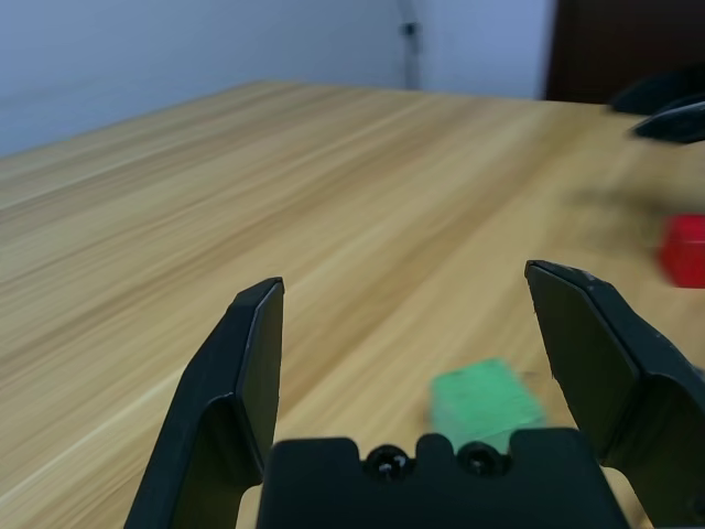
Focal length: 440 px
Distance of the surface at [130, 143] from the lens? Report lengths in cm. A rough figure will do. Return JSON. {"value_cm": 77}
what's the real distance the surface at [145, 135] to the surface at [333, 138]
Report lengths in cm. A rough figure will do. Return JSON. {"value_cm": 38}
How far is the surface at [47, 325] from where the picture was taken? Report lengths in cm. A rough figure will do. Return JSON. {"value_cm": 35}
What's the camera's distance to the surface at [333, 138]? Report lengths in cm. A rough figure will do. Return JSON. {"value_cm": 67}
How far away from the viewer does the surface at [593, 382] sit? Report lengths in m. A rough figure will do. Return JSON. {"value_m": 0.09}
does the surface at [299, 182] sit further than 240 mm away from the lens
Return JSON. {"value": true}
